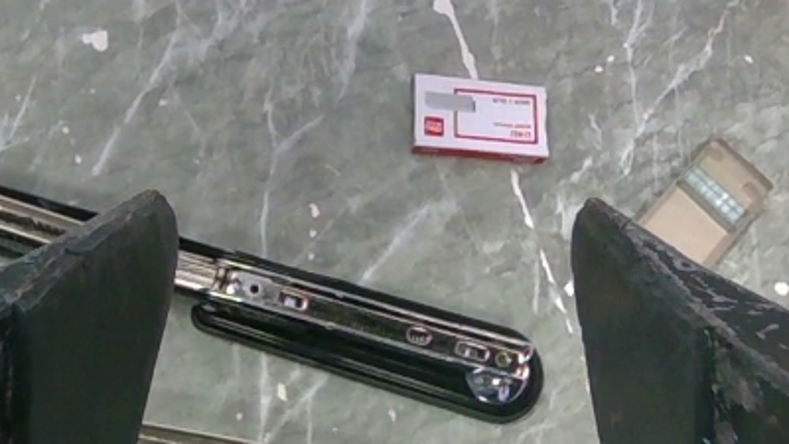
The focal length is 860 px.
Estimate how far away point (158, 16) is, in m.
0.426
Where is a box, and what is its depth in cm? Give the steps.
Position in the image: (480, 117)
Edges: (416, 113), (545, 124)
Size in pixels = sqrt((545 - 416)^2 + (124 - 113)^2) = 129 px
True size: about 6.6 cm
Depth = focal length * true size / size in pixels = 860 * 6.6 / 129 = 44.0 cm
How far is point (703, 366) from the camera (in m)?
0.084
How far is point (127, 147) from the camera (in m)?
0.396
